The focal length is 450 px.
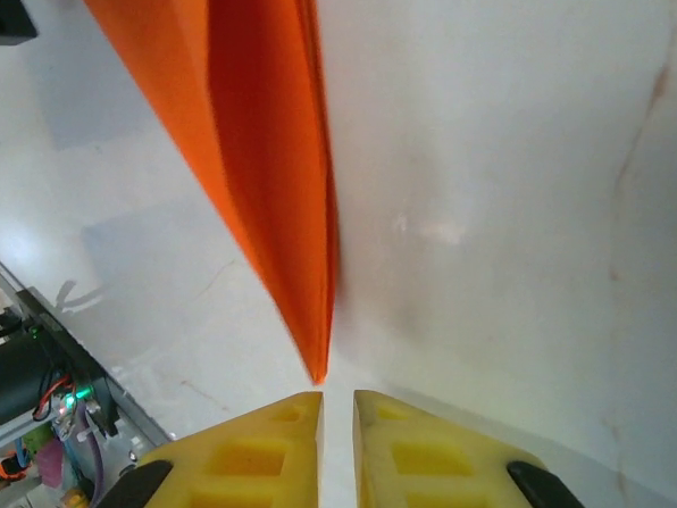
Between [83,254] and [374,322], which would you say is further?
[83,254]

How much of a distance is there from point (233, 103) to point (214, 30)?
14mm

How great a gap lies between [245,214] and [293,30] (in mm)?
37

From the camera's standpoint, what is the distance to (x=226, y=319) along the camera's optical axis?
0.143 metres

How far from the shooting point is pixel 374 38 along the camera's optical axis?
0.068m

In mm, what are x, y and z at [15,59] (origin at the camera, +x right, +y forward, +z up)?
(-143, 193, 86)

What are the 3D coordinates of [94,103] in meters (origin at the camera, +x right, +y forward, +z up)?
(-0.084, 0.151, 0.052)

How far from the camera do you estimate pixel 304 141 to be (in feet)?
0.262

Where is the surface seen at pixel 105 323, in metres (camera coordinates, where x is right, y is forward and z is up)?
(-0.139, 0.263, -0.041)

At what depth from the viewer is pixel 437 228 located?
2.91 inches

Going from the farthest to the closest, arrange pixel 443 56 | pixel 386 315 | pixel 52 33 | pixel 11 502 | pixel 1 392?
1. pixel 11 502
2. pixel 1 392
3. pixel 52 33
4. pixel 386 315
5. pixel 443 56

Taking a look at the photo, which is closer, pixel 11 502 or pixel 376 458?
pixel 376 458

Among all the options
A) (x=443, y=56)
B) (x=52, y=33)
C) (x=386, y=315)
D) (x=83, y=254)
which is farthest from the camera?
(x=83, y=254)

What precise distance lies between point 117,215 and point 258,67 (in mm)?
123

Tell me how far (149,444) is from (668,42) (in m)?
0.343

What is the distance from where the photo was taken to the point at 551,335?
67mm

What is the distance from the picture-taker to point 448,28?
6.0cm

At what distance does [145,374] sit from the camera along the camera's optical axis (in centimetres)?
24.0

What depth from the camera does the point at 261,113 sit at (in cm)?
8.4

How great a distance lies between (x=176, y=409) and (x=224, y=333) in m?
0.103

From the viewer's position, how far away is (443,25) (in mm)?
60

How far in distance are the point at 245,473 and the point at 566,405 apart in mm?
52

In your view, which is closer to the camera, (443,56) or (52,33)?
(443,56)
